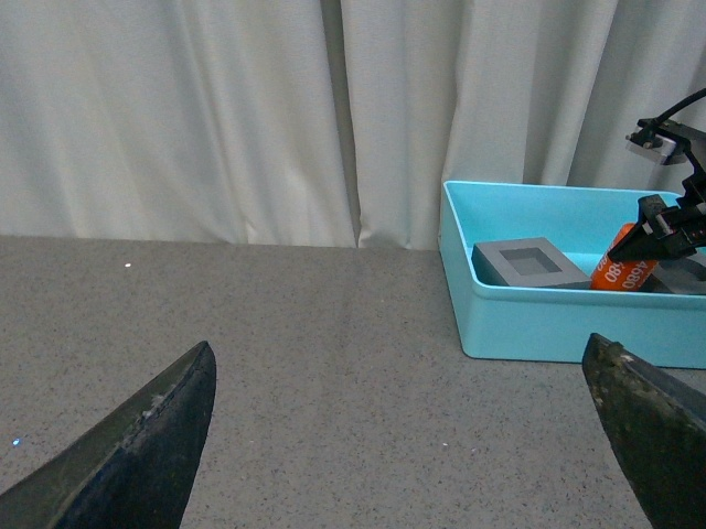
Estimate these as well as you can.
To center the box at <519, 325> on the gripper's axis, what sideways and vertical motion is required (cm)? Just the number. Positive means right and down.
15.3, 19.4

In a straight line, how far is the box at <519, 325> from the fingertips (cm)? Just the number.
36.3

